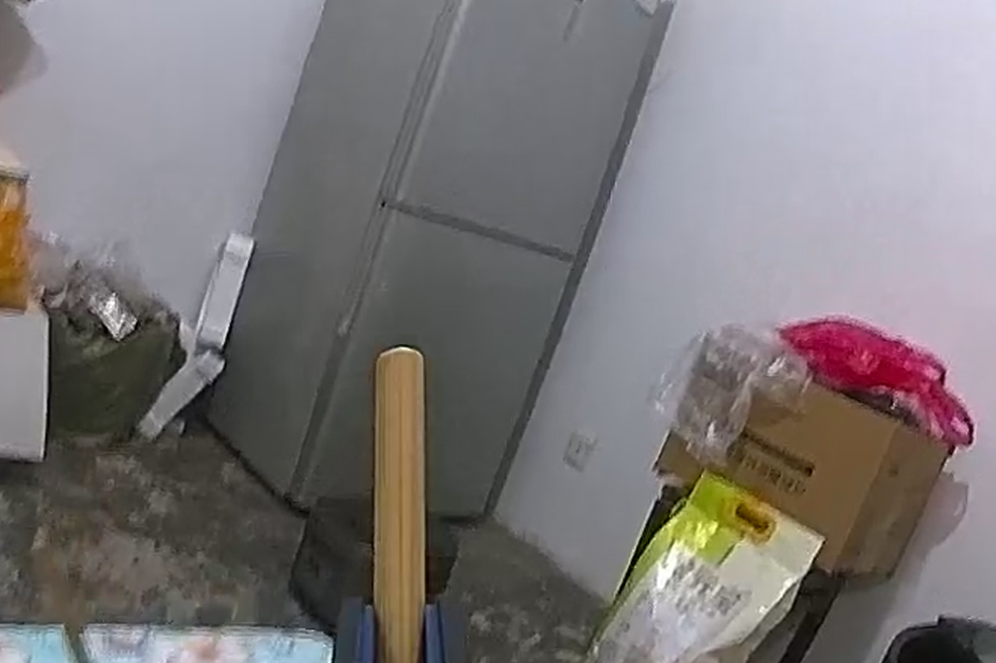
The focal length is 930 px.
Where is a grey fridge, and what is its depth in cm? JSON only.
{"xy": [491, 20], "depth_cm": 192.1}
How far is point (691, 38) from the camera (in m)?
2.21
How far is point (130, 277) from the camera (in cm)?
220.0
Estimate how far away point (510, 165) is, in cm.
210.6
